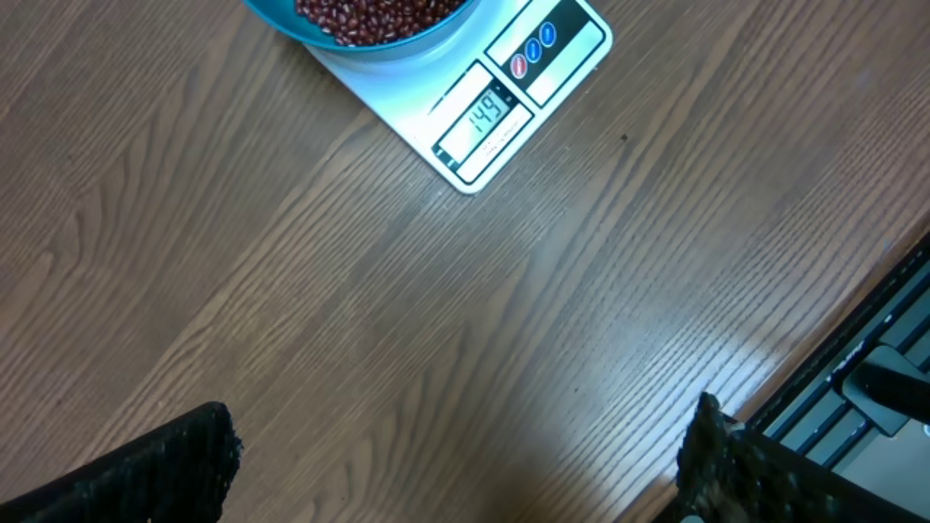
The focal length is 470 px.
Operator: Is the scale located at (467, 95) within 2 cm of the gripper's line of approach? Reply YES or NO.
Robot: NO
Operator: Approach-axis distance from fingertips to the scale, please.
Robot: approximately 27.4 cm
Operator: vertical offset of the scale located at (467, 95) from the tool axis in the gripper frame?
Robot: up 3.3 cm
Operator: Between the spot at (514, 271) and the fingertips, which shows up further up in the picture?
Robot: the spot at (514, 271)
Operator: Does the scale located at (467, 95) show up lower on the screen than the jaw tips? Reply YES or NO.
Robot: NO
